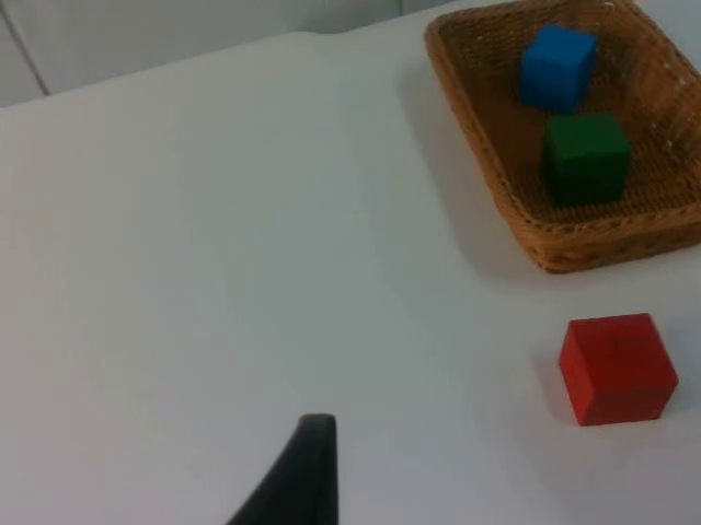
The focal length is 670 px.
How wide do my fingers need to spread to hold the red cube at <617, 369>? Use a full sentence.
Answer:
The red cube at <617, 369> is approximately 6.5 cm in width.
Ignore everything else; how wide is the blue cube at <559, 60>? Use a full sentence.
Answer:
In reality, the blue cube at <559, 60> is 6.4 cm wide.
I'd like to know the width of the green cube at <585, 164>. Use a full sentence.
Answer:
To fit around the green cube at <585, 164>, the fingers should spread 6.4 cm.
